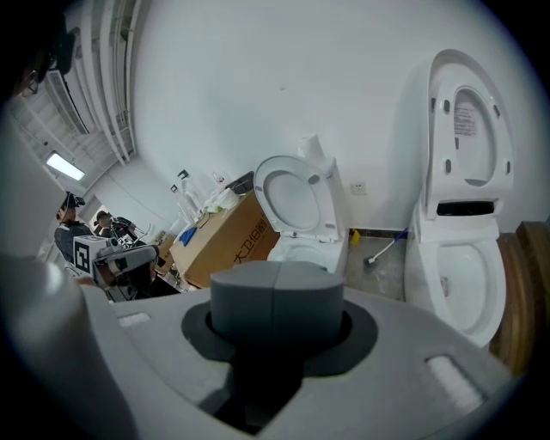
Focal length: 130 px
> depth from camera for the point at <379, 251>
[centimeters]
The camera is 76.1 cm from the point at <379, 251>.
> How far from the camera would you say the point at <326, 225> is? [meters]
The point at <326, 225> sits about 0.504 m away.
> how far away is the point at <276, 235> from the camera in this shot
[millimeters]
About 1042 mm from the camera.
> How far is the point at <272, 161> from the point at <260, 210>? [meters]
It's about 0.501 m.
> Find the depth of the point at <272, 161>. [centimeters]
Somewhere near 45.4 cm.
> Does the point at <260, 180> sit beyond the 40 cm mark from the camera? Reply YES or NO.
YES
